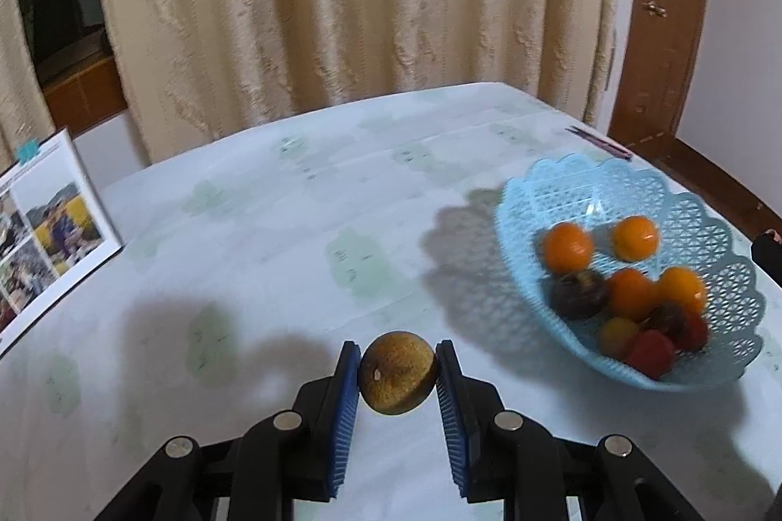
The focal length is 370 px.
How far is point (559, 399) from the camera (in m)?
0.187
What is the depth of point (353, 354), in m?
0.112
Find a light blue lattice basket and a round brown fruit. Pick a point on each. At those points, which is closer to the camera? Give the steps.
Light blue lattice basket: at (704, 235), depth ≈ 22.5 cm
Round brown fruit: at (398, 372), depth ≈ 10.7 cm
Depths: 10.7 < 22.5
Closer to the camera: round brown fruit
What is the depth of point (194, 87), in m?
0.509
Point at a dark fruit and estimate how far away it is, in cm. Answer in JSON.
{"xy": [579, 293], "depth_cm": 20.2}
